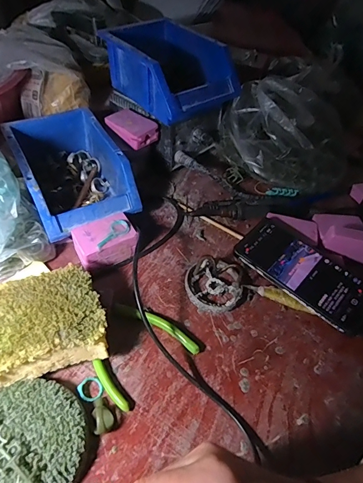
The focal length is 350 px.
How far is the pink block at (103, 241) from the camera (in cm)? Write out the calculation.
Edge pixels: (75, 252), (136, 231)
Real size ≈ 7.8 cm
Size in the image = sqrt((136 - 75)^2 + (252 - 231)^2) = 65 px
Depth = focal length * real size / size in the image = 350 * 7.8 / 65 = 42.0 cm
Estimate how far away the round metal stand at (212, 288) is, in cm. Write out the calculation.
Edge pixels: (185, 290), (246, 291)
Real size ≈ 7.3 cm
Size in the image = sqrt((246 - 185)^2 + (291 - 290)^2) = 61 px
Depth = focal length * real size / size in the image = 350 * 7.3 / 61 = 41.9 cm
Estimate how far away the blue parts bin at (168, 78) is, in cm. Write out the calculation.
Edge pixels: (111, 84), (229, 52)
Real size ≈ 17.2 cm
Size in the image = sqrt((229 - 111)^2 + (84 - 52)^2) = 122 px
Depth = focal length * real size / size in the image = 350 * 17.2 / 122 = 49.3 cm
